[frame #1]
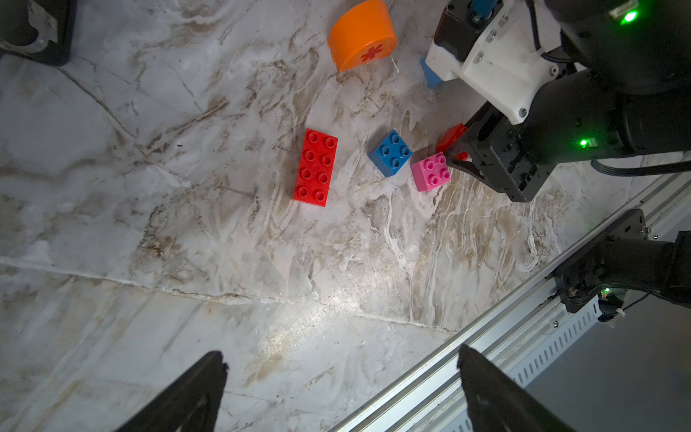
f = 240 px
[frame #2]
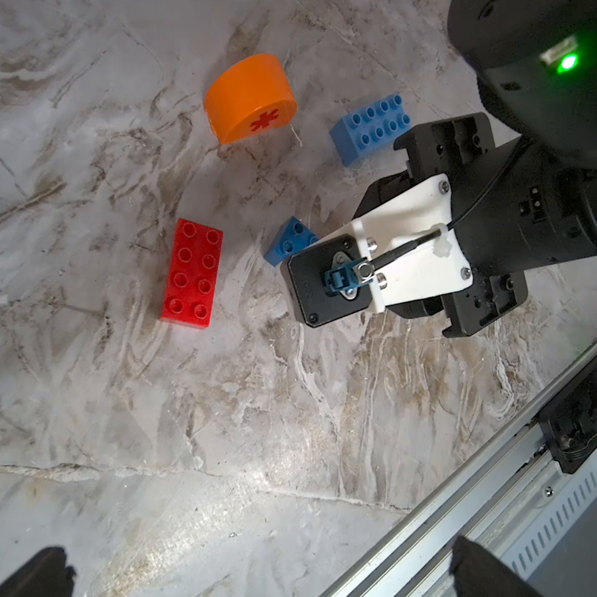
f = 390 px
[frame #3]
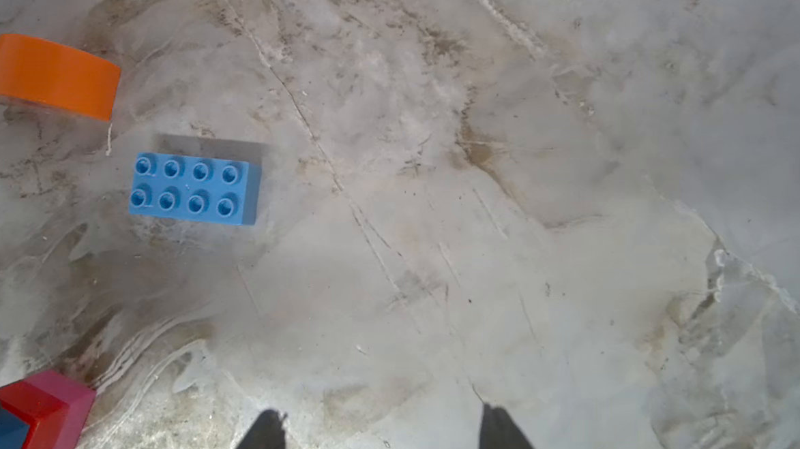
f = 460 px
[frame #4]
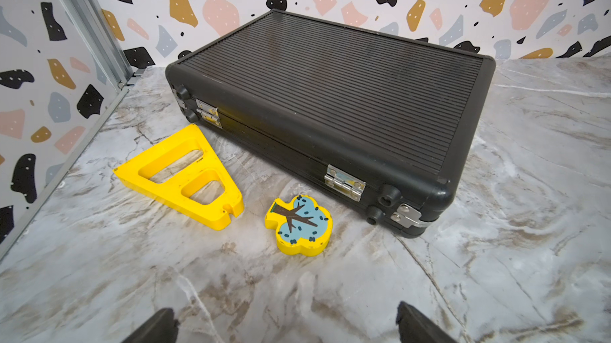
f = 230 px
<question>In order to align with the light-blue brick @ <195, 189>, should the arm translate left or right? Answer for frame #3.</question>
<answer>left</answer>
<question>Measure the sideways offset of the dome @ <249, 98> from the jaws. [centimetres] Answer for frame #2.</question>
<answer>0.8cm to the left</answer>
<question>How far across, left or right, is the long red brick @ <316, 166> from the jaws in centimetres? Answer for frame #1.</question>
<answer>2.4cm to the left</answer>
